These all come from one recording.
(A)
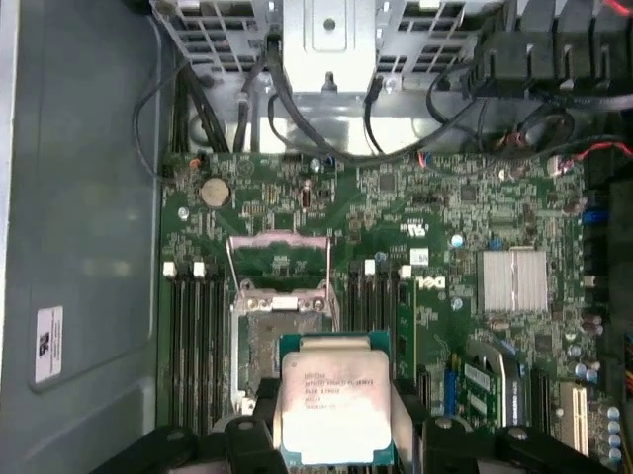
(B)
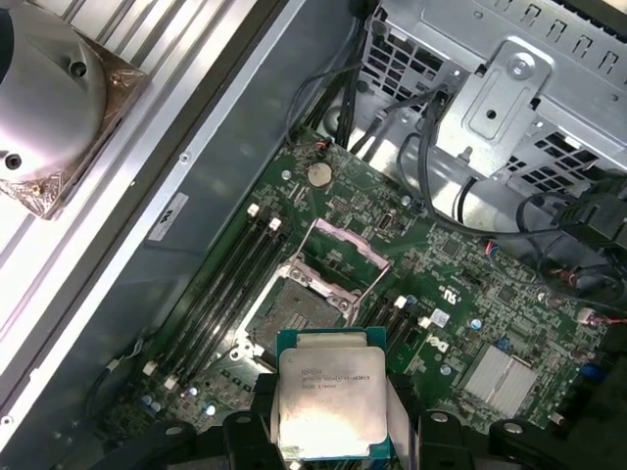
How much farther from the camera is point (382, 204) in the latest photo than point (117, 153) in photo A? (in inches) 4.0 in
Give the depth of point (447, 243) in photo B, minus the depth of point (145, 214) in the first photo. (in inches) 2.2 in
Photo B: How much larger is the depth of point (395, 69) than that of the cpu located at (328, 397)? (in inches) 5.5 in
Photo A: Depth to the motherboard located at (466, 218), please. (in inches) 11.0 in
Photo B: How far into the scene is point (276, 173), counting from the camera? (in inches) 12.7 in
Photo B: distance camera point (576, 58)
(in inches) 9.5 in
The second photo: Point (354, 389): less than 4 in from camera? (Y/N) N
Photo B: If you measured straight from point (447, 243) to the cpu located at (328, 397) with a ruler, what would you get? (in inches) 8.1 in
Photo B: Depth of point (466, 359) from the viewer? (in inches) 12.3 in
